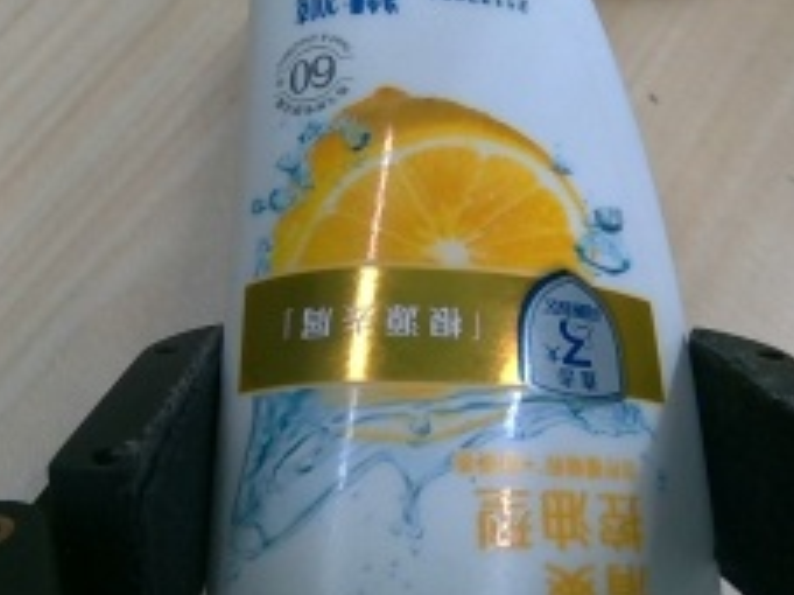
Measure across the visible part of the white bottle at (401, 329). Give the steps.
Physical size ≈ 5.0 cm
Opposite edges: (225, 329), (683, 329)
Apparent size = 683 - 225 = 458 px
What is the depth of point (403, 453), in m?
0.069
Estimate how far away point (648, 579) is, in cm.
7.1
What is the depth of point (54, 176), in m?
0.131
